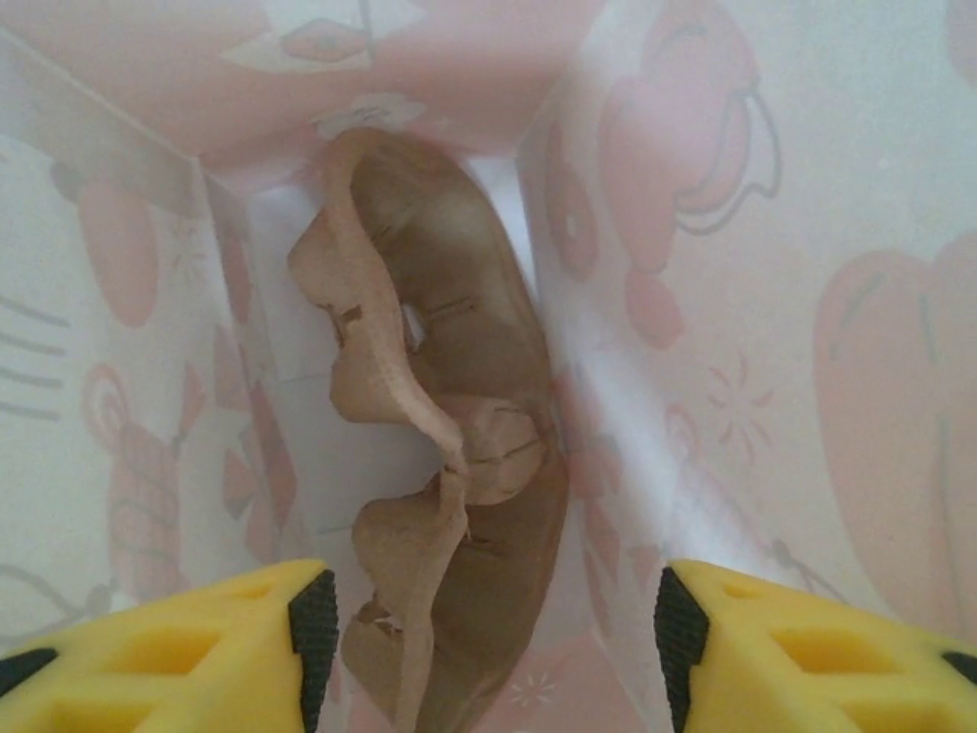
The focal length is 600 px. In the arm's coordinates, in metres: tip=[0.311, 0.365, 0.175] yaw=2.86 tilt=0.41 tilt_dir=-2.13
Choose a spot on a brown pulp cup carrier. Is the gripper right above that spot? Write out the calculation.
Brown pulp cup carrier: at (405, 237)
Where the gripper would land: (462, 462)
Offset right in the image ≈ -0.017 m
Offset up in the image ≈ 0.072 m
Image right, in the arm's axes = (cos(yaw), sin(yaw)) = (cos(2.86), sin(2.86)) = (-0.961, 0.278)
Image up, in the arm's axes = (-sin(yaw), cos(yaw)) = (-0.278, -0.961)
Move = offset right × image right + offset up × image up = -0.017 × (-0.961, 0.278) + 0.072 × (-0.278, -0.961) = (-0.004, -0.074) m
Goal = tip + move = (0.311, 0.365) + (-0.004, -0.074) = (0.307, 0.291) m
Length of the move = √((-0.004)² + (-0.074)²) = 0.074 m
Lined up (within 0.02 m)? 0.074 ≥ 0.02, so no
